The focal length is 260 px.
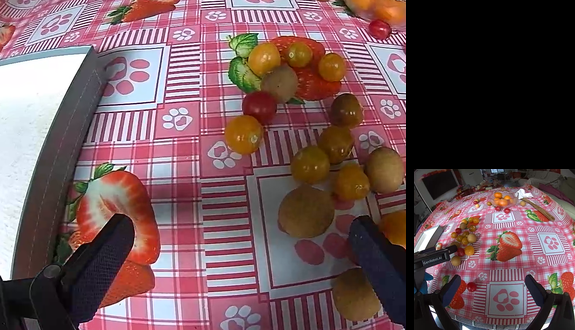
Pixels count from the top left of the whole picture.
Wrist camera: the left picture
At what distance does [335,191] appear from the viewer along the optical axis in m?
0.131

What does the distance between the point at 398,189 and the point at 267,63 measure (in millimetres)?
122

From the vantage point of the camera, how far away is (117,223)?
0.103 metres

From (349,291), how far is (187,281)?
0.079 meters

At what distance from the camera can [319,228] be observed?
11.4 cm

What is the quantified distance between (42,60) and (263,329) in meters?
0.234

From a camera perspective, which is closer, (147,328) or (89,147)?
(147,328)

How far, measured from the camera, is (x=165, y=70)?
18.9cm

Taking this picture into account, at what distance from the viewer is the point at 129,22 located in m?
0.224

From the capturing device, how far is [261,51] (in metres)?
0.162

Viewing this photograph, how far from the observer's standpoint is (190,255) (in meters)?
0.128

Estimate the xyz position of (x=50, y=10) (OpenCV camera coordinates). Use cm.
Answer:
(-23.1, -21.0, 27.8)

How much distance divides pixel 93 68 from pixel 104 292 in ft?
0.463

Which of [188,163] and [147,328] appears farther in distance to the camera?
[188,163]

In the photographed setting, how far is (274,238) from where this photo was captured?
0.127 metres

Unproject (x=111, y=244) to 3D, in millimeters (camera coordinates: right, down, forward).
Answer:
(-36, 31, 94)

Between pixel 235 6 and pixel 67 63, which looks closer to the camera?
pixel 67 63

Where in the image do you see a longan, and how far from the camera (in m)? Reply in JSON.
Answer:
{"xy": [353, 296], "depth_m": 0.095}
